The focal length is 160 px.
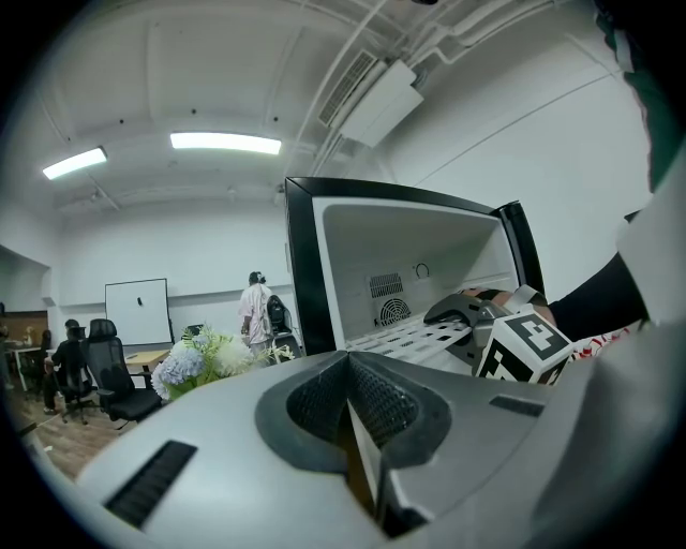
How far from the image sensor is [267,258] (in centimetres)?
263.2

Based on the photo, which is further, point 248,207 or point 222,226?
point 248,207

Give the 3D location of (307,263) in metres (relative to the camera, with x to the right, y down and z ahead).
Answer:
(-0.027, -0.007, 0.115)

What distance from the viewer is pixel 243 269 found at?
7.899ft

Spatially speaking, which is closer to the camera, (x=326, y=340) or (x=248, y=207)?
(x=326, y=340)

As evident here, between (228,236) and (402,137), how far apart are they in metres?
2.98

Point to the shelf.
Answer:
(413, 339)

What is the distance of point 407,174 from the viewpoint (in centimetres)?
169.3

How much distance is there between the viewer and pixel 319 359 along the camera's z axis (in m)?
0.09

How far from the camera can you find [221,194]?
221.8cm

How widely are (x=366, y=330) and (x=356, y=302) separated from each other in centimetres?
6.4

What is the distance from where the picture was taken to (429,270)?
16.49 inches

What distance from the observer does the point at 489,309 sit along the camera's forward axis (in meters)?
0.14

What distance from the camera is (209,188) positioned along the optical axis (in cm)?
196.9

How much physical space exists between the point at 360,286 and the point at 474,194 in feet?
5.11

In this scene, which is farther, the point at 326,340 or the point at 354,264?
the point at 354,264

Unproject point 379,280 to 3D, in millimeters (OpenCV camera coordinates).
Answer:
(80, 18, 365)

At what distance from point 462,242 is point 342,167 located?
2.79 m
